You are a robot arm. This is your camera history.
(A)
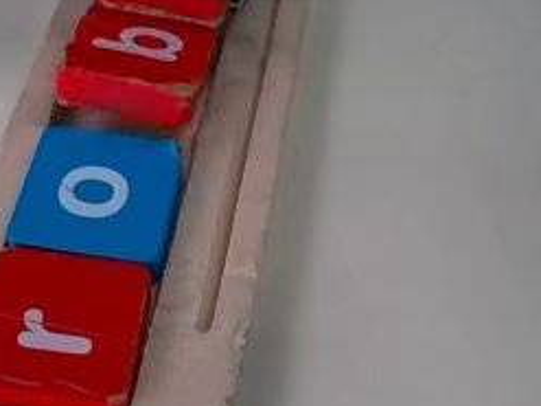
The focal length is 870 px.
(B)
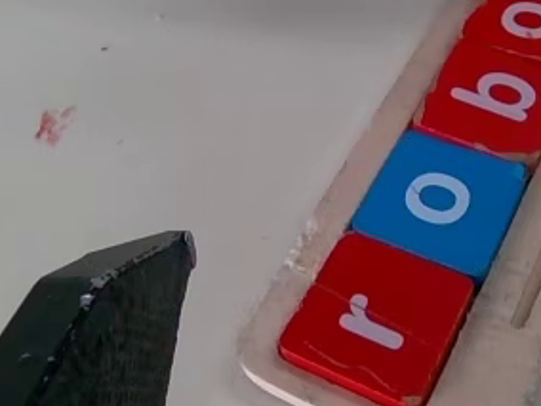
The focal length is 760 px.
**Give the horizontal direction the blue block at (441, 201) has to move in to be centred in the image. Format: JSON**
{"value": "left"}

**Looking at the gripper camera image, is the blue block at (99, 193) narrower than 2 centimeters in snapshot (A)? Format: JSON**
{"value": false}

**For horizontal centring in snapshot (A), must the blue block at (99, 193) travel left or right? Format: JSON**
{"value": "right"}

